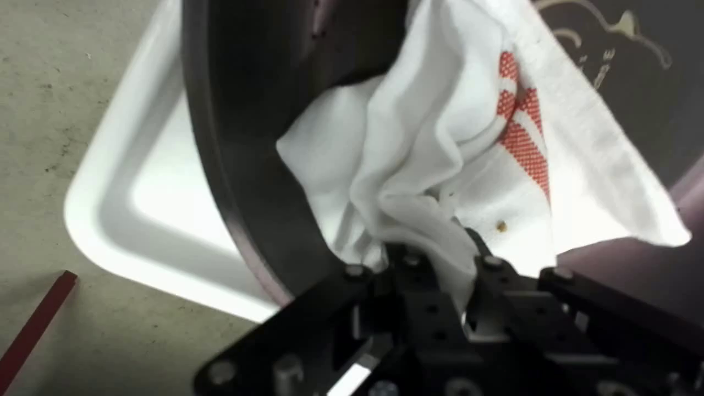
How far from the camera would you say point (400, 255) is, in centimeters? About 13.7 cm.
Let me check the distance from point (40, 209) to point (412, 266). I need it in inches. About 49.8 in.
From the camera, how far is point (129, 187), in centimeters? About 18.5 cm.
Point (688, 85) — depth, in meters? About 0.201 m.
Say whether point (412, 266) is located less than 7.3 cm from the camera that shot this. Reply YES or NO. NO.
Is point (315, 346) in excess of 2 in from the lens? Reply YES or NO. YES.
